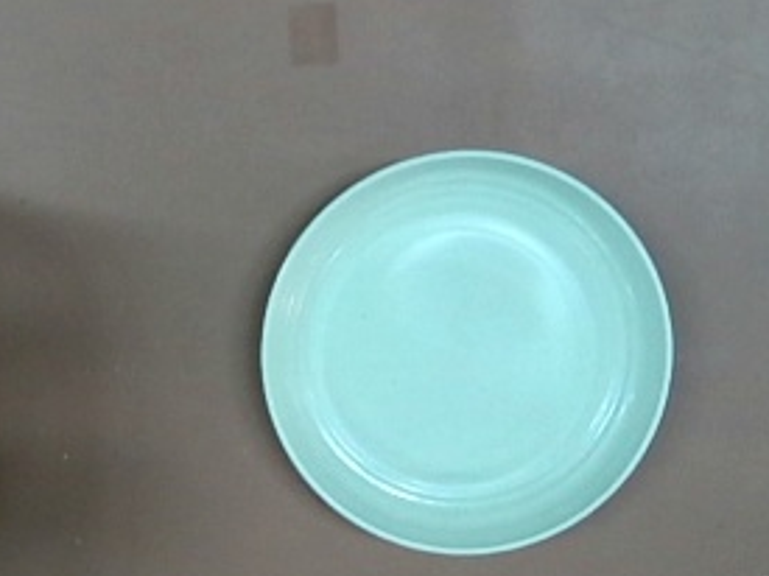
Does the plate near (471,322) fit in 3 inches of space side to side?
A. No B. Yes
A. No
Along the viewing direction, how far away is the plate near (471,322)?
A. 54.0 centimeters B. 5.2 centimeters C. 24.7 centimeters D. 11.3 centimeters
A. 54.0 centimeters
